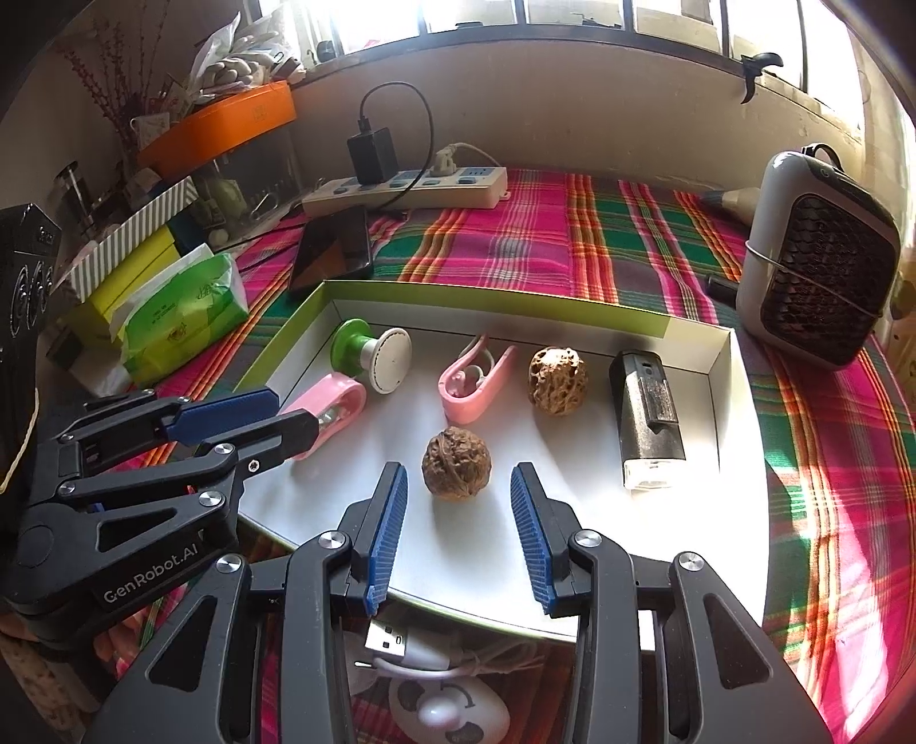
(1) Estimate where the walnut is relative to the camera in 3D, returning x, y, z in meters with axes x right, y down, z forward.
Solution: [0.000, 0.031, 0.131]
